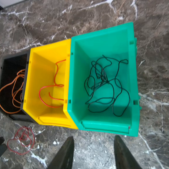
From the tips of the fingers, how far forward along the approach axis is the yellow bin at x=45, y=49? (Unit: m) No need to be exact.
0.18 m
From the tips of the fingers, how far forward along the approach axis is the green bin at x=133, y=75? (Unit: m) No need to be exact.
0.08 m
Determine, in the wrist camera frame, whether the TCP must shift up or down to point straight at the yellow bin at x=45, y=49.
up
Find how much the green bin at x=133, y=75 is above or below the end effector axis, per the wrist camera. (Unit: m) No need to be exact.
up: 0.03 m
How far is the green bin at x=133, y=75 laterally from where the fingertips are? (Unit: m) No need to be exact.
right: 0.06 m
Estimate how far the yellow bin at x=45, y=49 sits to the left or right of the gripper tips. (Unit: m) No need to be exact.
left: 0.11 m
